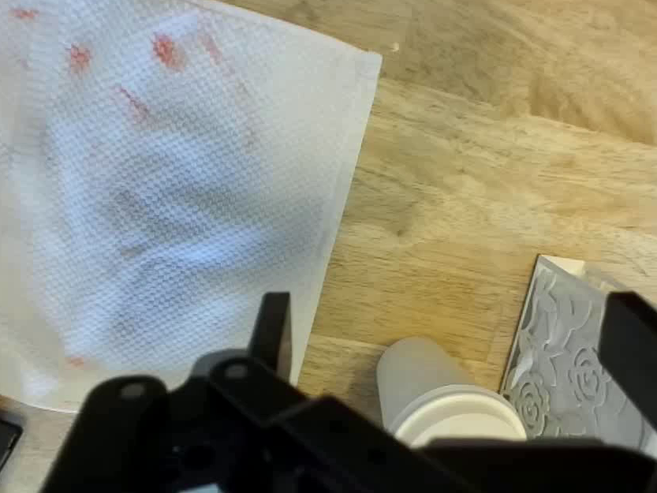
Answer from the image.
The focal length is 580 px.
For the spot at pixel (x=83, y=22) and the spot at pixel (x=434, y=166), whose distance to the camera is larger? the spot at pixel (x=434, y=166)
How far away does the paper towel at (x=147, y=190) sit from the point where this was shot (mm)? ~387 millimeters
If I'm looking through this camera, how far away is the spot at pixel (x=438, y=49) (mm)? ~386 millimeters
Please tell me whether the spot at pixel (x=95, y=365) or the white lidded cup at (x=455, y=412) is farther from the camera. the spot at pixel (x=95, y=365)
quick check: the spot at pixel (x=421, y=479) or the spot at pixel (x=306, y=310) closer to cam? the spot at pixel (x=421, y=479)
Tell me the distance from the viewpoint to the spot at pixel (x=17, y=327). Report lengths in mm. ~406 millimeters
